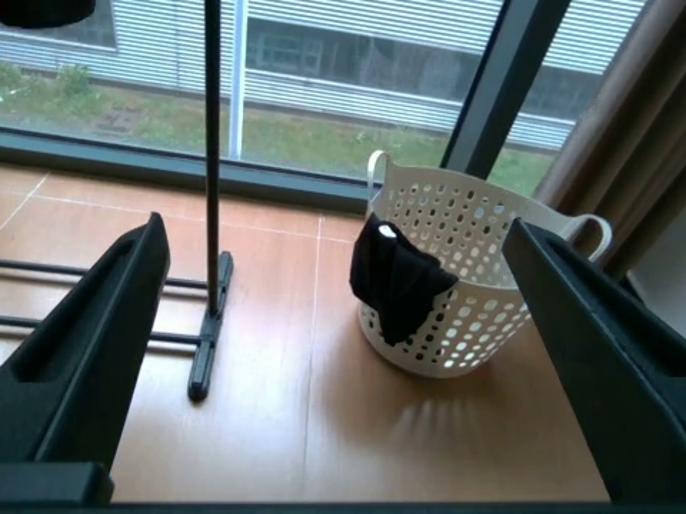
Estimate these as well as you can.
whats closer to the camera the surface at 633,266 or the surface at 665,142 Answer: The surface at 665,142
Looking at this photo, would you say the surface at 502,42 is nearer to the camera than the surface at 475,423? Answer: No
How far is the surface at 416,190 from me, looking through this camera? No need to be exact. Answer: 111 cm
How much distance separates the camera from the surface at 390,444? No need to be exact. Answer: 90 cm
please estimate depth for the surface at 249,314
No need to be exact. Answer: 106 cm
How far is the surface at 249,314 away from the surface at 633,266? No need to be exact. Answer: 107 cm
